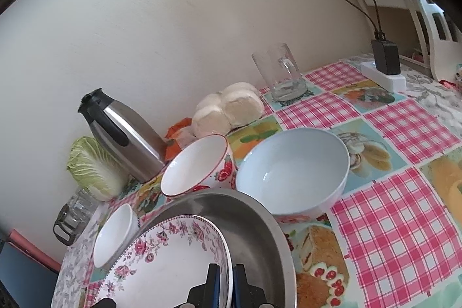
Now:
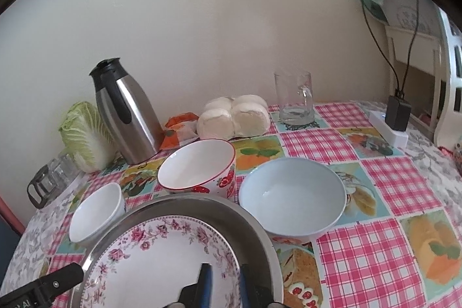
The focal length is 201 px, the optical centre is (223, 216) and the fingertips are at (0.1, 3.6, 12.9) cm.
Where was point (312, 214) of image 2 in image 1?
[317, 184]
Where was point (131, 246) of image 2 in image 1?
[136, 261]
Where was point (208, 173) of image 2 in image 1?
[206, 170]
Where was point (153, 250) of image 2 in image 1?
[158, 260]
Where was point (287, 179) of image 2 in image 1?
[285, 155]
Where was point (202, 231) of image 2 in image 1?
[196, 226]
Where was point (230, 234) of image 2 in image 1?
[240, 225]
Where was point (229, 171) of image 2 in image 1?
[224, 162]
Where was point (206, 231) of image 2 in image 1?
[200, 225]
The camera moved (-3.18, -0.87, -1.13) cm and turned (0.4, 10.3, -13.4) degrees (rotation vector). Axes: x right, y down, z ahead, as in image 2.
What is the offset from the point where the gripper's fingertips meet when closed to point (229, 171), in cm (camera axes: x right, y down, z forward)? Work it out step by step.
Same point in image 1: (224, 162)
Lens distortion: small
Without the rotation = (224, 162) rotated by (-0.4, -10.3, 13.4) degrees = (200, 160)
Parallax in x = 200 − 229 = -29 px
Pixels from centre = 200 − 223 = -23 px
Depth = (focal length × move right − pixels from centre × move ahead) ÷ parallax = (201 × (-3.18) − (-23) × (-1.13)) ÷ (-29) = (-639.18 − 25.99) ÷ (-29) = -665.17 ÷ (-29) = 22.9 cm
Right of the camera ≈ 0.7 cm
Down from the camera ≈ -5.3 cm
Offset = (right, down, depth) − fingertips = (0.7, -5.3, 22.9) − (0.1, 3.6, 12.9) = (0.6, -8.9, 10.0) cm
Between the fingers? no
